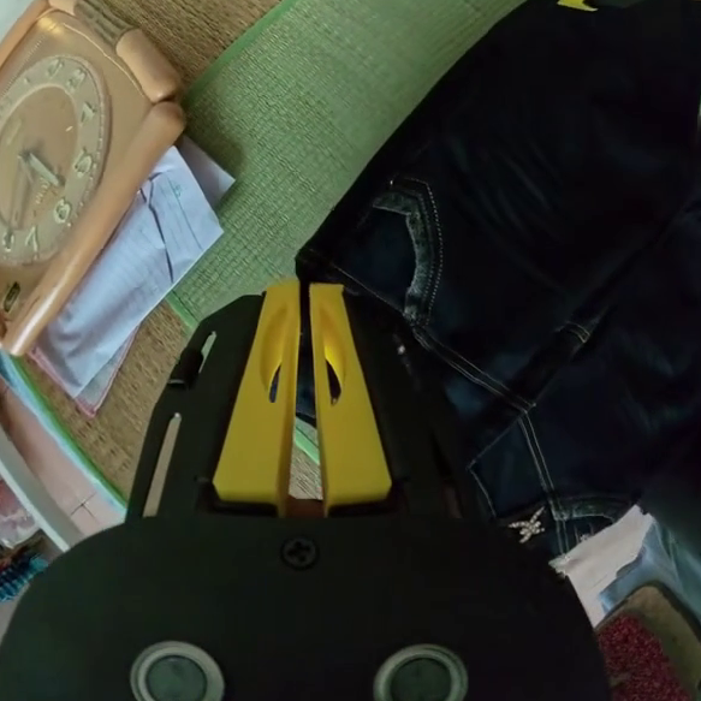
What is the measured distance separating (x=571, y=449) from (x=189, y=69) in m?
0.643

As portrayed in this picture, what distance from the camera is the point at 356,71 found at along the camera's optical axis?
28.8 cm

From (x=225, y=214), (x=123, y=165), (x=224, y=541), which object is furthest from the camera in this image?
(x=225, y=214)

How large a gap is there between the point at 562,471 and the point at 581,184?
1.079 ft

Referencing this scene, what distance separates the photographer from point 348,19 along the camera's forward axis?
0.877 feet

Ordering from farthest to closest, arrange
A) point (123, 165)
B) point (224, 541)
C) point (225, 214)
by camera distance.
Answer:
point (225, 214)
point (123, 165)
point (224, 541)

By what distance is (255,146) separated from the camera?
31.4cm

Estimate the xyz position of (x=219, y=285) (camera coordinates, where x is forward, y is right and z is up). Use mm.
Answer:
(356, -147, 71)

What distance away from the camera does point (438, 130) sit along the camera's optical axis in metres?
0.304

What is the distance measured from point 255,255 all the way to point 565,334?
354 mm

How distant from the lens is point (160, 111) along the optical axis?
0.226 m

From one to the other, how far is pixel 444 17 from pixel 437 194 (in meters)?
0.227

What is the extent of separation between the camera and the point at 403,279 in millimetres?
343

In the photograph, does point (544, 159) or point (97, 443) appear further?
point (97, 443)

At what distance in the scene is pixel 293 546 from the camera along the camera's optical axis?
0.054m

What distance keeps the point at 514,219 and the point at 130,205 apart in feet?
1.387

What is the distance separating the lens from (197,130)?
1.003 ft

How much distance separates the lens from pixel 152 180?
0.952ft

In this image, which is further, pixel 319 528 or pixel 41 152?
pixel 41 152

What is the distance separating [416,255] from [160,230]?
27.9cm

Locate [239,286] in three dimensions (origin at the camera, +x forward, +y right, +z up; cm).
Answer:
(35.4, -12.1, 6.9)

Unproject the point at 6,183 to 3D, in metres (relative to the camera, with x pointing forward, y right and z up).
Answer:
(0.277, -0.490, 0.224)
